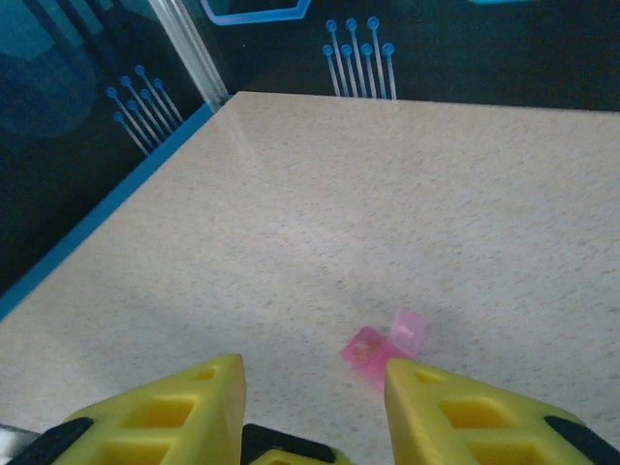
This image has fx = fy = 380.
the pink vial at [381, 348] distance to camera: 34.6cm
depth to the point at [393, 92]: 62.2cm
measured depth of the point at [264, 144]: 66.0cm
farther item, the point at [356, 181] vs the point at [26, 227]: the point at [26, 227]
